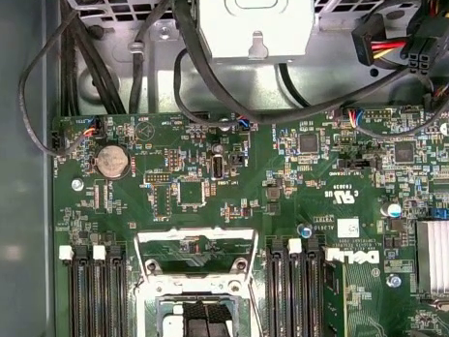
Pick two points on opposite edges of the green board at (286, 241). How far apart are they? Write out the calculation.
True size ≈ 22.4 cm
Edge pixels: (55, 241), (415, 241)
Size in the image = 415 - 55 = 360 px
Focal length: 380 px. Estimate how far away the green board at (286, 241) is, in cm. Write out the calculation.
Distance from the camera = focal length × true size / size in the image = 380 × 22.4 / 360 = 23.6 cm
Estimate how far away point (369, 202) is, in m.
0.235
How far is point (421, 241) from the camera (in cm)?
22.7
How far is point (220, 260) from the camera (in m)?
0.239
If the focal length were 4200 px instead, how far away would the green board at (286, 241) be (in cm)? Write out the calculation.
Distance from the camera = focal length × true size / size in the image = 4200 × 22.4 / 360 = 261.3 cm
